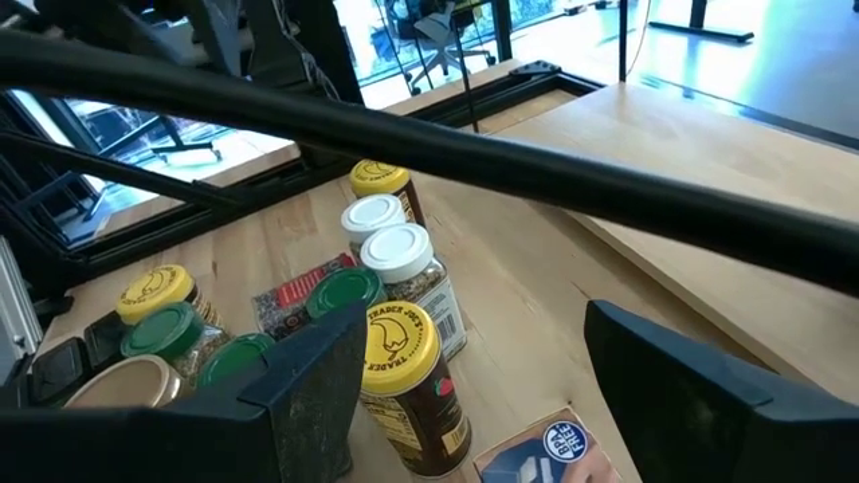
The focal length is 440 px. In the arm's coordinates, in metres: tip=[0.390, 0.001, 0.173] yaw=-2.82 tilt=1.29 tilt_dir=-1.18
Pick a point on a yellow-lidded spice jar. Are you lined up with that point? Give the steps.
Yellow-lidded spice jar: at (410, 401)
Spot straight below the gripper: below the picture
Gap right in the picture ≈ -0.046 m
Gap up in the picture ≈ 0.041 m
Picture right, in the arm's axes = (cos(yaw), sin(yaw)) = (cos(-2.82), sin(-2.82)) = (-0.949, -0.316)
Picture up, in the arm's axes = (-sin(yaw), cos(yaw)) = (0.316, -0.949)
Move = gap right × picture right + gap up × picture up = -0.046 × (-0.949, -0.316) + 0.041 × (0.316, -0.949) = (0.057, -0.024) m
New position = tip + move = (0.390, 0.001) + (0.057, -0.024) = (0.447, -0.023) m
Distance to move = √(0.057² + (-0.024)²) = 0.062 m
Lined up (within 0.02 m)? 0.062 ≥ 0.02, so no
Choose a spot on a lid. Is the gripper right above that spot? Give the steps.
Lid: at (404, 346)
Spot straight below the gripper: below the picture
Gap right in the picture ≈ -0.044 m
Gap up in the picture ≈ 0.057 m
Picture right, in the arm's axes = (cos(yaw), sin(yaw)) = (cos(-2.82), sin(-2.82)) = (-0.949, -0.316)
Picture up, in the arm's axes = (-sin(yaw), cos(yaw)) = (0.316, -0.949)
Move = gap right × picture right + gap up × picture up = -0.044 × (-0.949, -0.316) + 0.057 × (0.316, -0.949) = (0.060, -0.040) m
New position = tip + move = (0.390, 0.001) + (0.060, -0.040) = (0.450, -0.039) m
Distance to move = √(0.060² + (-0.040)²) = 0.072 m
Lined up (within 0.02 m)? 0.072 ≥ 0.02, so no
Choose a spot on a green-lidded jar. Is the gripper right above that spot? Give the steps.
Green-lidded jar: at (350, 286)
Spot straight below the gripper: below the picture
Gap right in the picture ≈ -0.079 m
Gap up in the picture ≈ 0.107 m
Picture right, in the arm's axes = (cos(yaw), sin(yaw)) = (cos(-2.82), sin(-2.82)) = (-0.949, -0.316)
Picture up, in the arm's axes = (-sin(yaw), cos(yaw)) = (0.316, -0.949)
Move = gap right × picture right + gap up × picture up = -0.079 × (-0.949, -0.316) + 0.107 × (0.316, -0.949) = (0.109, -0.077) m
New position = tip + move = (0.390, 0.001) + (0.109, -0.077) = (0.499, -0.076) m
Distance to move = √(0.109² + (-0.077)²) = 0.133 m
Lined up (within 0.02 m)? 0.133 ≥ 0.02, so no
